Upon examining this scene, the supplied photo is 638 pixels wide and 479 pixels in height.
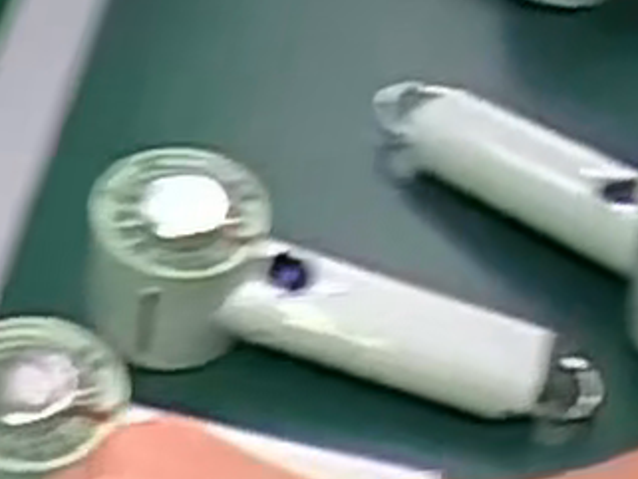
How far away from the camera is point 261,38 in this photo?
0.812 metres

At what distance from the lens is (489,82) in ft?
2.641

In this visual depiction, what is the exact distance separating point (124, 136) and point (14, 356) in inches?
10.86

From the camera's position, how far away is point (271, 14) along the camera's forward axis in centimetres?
81.5

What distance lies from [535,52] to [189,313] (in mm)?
269

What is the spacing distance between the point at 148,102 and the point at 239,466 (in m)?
0.383

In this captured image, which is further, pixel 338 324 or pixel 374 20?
pixel 374 20

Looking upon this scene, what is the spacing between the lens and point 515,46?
30.88 inches

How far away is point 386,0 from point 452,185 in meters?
0.161

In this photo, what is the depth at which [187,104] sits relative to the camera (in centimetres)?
80.1

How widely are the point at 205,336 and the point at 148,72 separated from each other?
0.783ft

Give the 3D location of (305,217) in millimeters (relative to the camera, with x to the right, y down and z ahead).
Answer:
(-7, -11, 803)

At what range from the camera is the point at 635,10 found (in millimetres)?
776

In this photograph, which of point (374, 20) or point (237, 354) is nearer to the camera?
point (237, 354)

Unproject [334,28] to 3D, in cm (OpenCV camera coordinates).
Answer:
(0.8, -10.7, 81.1)

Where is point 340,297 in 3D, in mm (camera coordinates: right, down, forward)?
(8, 22, 604)

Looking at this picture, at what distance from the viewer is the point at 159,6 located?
81.3cm

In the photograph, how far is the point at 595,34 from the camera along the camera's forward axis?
2.549 feet

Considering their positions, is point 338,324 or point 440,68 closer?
point 338,324

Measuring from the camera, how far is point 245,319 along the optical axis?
0.600 m

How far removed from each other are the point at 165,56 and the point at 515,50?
0.574 ft
